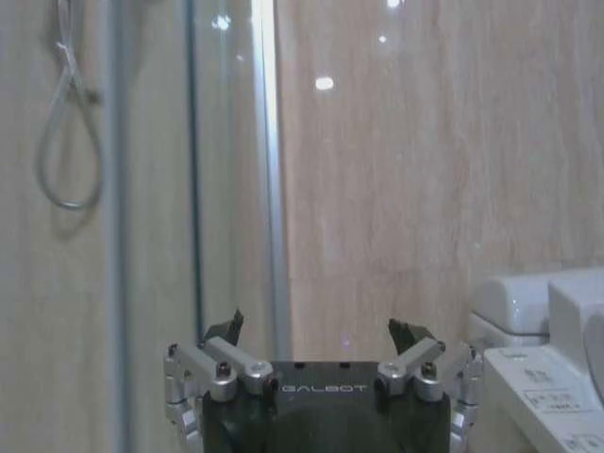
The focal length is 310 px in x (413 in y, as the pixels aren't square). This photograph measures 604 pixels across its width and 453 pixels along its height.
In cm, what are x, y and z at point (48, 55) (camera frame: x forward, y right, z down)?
(78.7, -66.1, -33.7)

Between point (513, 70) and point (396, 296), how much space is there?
1.596 ft

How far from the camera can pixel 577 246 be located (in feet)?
2.12

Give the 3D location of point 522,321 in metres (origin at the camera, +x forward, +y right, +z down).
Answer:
(0.472, 0.338, 0.107)

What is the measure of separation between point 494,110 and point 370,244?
1.230ft

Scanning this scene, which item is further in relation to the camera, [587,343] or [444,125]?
[444,125]

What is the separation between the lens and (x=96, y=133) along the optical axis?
75.2 centimetres

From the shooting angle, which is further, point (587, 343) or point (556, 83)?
point (556, 83)

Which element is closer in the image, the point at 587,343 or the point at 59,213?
the point at 587,343

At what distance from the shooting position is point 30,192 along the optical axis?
0.76m

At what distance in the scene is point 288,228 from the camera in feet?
2.37

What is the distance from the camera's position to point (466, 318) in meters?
0.65

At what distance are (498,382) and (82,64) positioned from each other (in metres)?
1.01

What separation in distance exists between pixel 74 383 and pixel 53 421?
0.08 meters

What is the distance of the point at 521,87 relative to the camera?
706 millimetres

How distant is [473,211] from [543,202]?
0.496 ft

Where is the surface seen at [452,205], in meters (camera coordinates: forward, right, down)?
(0.687, 0.332, -0.041)

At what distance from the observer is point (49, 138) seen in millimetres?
764

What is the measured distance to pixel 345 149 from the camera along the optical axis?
0.72m

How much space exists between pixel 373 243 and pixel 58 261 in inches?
29.74

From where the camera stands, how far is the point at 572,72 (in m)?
0.69
